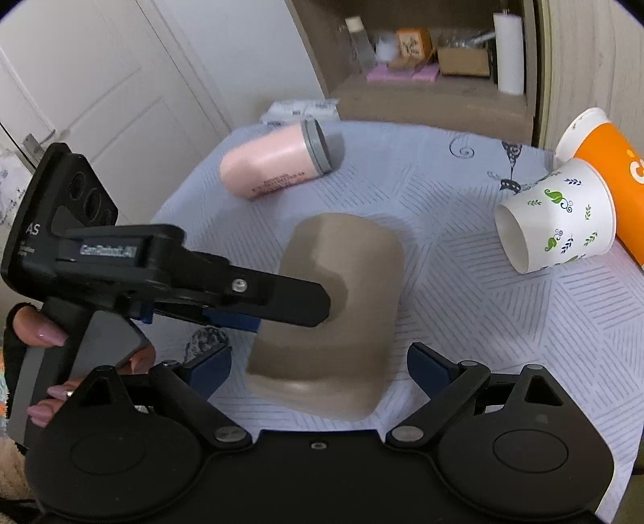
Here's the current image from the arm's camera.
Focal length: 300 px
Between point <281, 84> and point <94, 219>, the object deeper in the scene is point <281, 84>.
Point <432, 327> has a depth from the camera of 18.3 centimetres.
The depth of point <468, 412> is 6.9 centimetres.
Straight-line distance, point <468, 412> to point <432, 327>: 11.8 centimetres.
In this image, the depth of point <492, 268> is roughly 18.9 centimetres.
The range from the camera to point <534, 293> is 16.8 centimetres.
